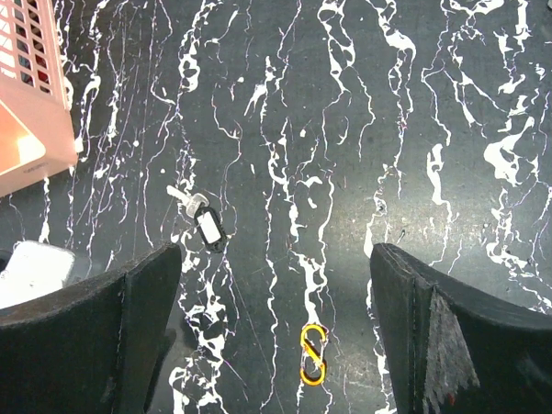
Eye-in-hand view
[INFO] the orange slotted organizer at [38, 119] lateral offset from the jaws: left by 259 mm
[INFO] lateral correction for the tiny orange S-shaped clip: right
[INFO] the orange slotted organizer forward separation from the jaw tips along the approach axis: 235 mm
